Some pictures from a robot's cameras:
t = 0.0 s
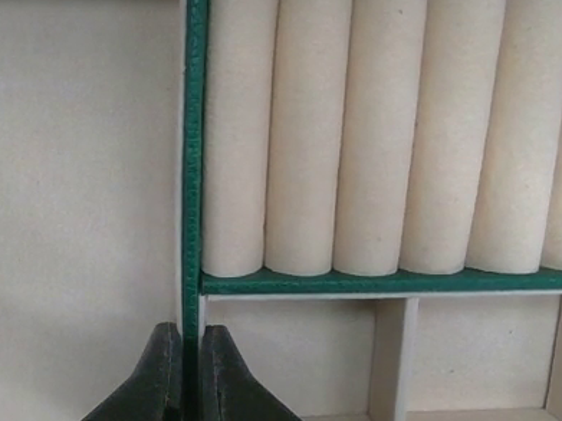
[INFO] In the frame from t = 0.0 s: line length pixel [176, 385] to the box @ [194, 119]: 2.2 in
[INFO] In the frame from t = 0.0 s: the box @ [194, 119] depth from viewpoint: 5.1 in
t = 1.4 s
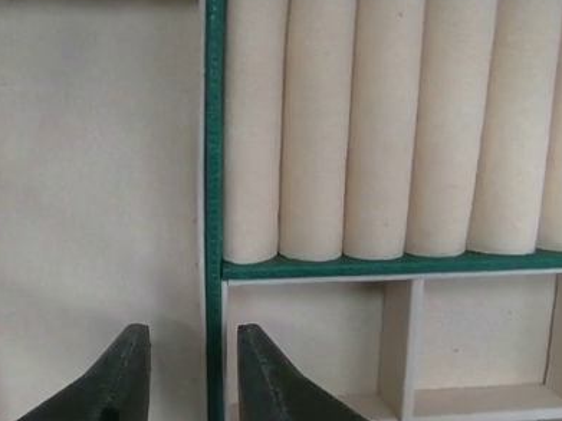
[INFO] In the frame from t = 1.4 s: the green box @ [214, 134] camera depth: 5.4 in
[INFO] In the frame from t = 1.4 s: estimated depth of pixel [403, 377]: 6.4 in
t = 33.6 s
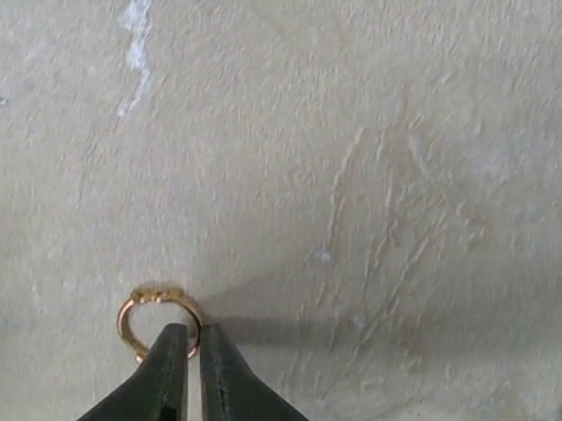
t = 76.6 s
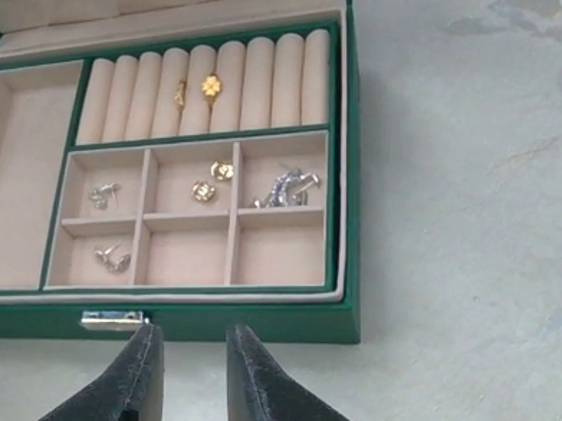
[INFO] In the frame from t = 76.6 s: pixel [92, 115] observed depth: 13.9 in
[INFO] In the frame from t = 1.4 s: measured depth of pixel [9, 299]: 6.0 in
